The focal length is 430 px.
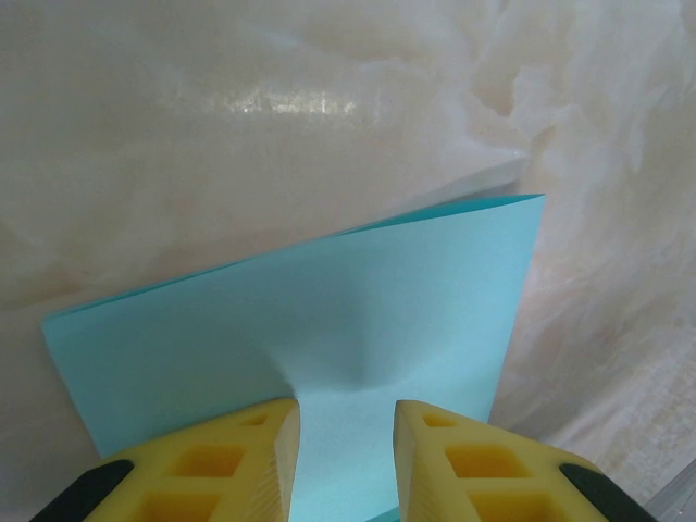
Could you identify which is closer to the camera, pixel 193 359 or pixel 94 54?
pixel 94 54

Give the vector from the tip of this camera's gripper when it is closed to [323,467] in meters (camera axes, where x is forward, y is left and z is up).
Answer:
(0.013, 0.005, -0.017)

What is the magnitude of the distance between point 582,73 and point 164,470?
116 millimetres

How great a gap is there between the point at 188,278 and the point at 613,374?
21.0cm

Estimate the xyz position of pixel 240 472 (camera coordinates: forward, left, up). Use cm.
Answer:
(6.2, 1.5, -3.0)

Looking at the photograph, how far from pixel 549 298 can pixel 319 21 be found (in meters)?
0.11

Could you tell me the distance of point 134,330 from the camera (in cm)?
6.6

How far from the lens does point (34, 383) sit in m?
0.06

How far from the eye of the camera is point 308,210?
7.4 cm

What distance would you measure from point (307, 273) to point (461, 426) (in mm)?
39

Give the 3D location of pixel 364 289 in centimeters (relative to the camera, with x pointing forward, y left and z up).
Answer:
(8.8, -0.5, -0.5)

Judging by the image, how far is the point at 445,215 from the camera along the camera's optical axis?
9.0 cm

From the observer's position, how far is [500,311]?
0.12 m

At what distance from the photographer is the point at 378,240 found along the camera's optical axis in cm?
8.4

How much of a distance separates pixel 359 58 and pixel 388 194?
25 mm

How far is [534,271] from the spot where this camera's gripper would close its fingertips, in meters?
0.07

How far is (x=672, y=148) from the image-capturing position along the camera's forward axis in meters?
0.14

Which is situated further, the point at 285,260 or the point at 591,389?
the point at 591,389

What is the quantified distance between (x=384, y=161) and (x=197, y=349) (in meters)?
0.05

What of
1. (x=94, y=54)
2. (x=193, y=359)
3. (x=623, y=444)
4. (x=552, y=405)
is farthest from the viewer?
(x=623, y=444)

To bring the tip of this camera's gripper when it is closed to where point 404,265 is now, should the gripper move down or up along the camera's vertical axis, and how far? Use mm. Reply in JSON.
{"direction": "up", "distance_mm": 34}

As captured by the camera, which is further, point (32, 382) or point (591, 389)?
point (591, 389)

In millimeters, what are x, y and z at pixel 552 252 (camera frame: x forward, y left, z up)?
(124, -62, 3)

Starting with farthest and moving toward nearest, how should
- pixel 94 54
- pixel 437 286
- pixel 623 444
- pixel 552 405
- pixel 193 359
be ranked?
pixel 623 444
pixel 552 405
pixel 437 286
pixel 193 359
pixel 94 54

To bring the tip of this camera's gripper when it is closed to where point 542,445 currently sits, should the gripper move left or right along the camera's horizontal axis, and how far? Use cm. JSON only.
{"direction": "right", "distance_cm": 3.3}

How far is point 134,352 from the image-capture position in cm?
6.7

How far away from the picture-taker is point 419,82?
7.5cm
